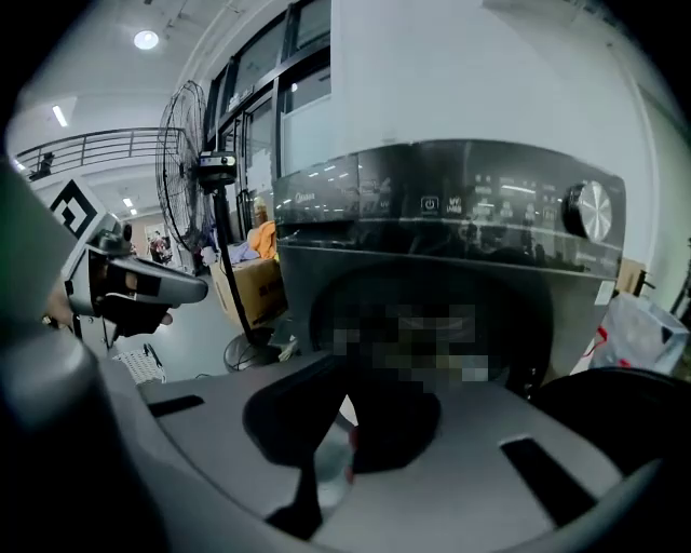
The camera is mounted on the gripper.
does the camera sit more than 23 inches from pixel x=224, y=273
Yes
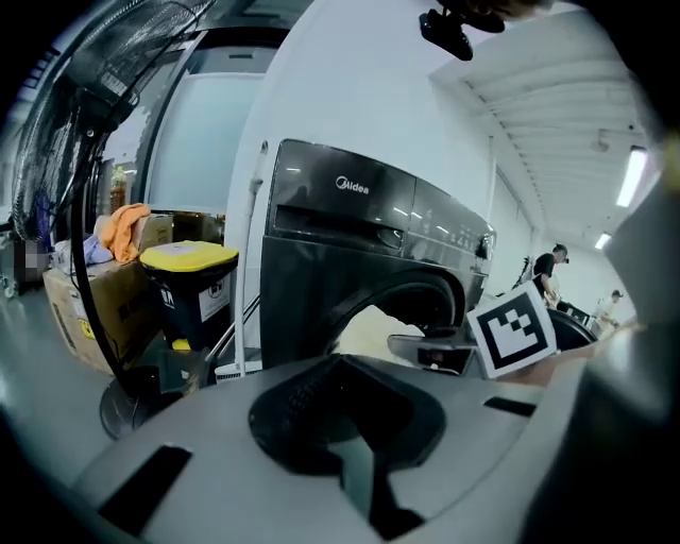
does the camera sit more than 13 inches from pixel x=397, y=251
No
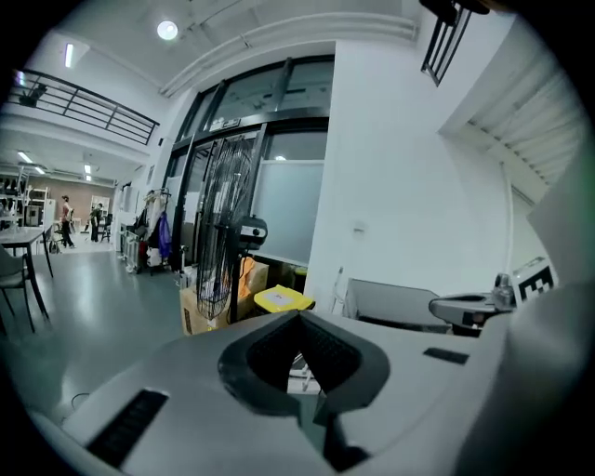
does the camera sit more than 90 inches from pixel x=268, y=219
No
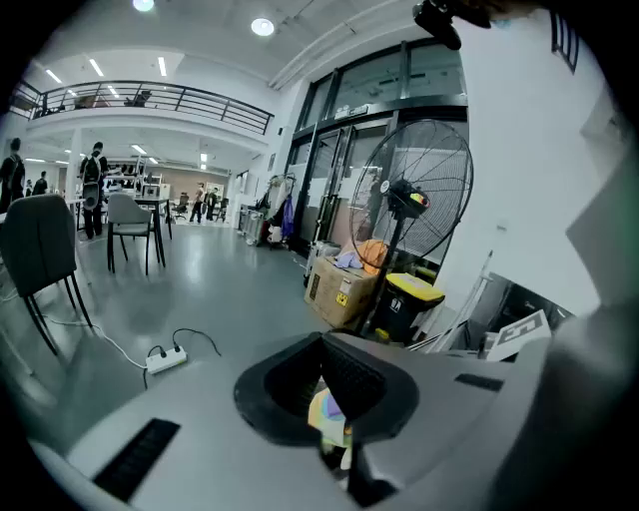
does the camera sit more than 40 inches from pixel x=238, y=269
Yes
